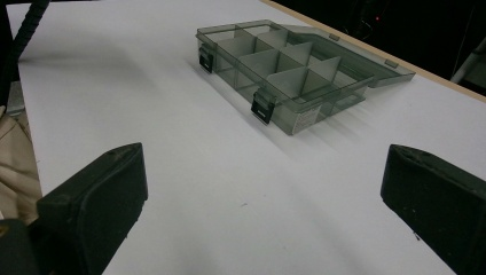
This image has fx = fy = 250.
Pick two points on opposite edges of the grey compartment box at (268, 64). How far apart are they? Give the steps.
Actual size: about 21.3 cm
Endpoints: (197, 32), (354, 104)
Size in pixels = sqrt((354 - 197)^2 + (104 - 32)^2) = 173 px
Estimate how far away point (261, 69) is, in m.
0.308
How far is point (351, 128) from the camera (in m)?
0.275
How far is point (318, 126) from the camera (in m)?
0.272
